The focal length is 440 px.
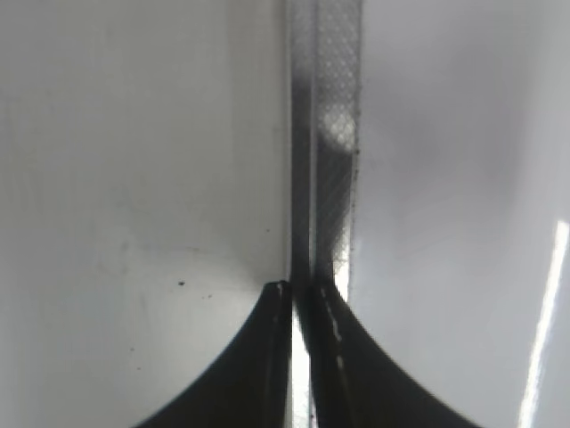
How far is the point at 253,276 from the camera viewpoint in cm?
12.4

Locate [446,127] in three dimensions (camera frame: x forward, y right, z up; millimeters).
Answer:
(111, 41, 18)

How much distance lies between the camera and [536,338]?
133 mm

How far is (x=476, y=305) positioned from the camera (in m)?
0.13

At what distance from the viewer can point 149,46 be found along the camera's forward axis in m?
0.10

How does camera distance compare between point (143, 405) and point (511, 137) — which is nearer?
point (511, 137)

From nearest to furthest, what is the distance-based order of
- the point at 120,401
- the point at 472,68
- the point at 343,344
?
the point at 343,344 < the point at 472,68 < the point at 120,401

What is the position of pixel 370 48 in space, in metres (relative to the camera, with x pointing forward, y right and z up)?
(0.103, 0.020, 0.035)

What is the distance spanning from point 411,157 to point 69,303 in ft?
0.33

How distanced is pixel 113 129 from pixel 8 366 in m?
0.08

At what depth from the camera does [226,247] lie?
0.396ft

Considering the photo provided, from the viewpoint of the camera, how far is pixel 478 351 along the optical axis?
0.439 ft

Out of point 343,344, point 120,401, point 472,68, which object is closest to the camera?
point 343,344

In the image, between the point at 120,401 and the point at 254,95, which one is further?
the point at 120,401

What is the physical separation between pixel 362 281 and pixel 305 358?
3.0 centimetres

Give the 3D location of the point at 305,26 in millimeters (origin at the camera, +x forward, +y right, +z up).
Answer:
(100, 5, 39)

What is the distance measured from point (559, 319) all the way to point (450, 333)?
3.3 cm

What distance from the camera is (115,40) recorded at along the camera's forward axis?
0.10 m

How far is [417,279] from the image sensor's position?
12.4 centimetres

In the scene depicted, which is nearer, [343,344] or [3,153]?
[343,344]

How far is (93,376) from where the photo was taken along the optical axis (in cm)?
13.0

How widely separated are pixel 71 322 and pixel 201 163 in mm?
60
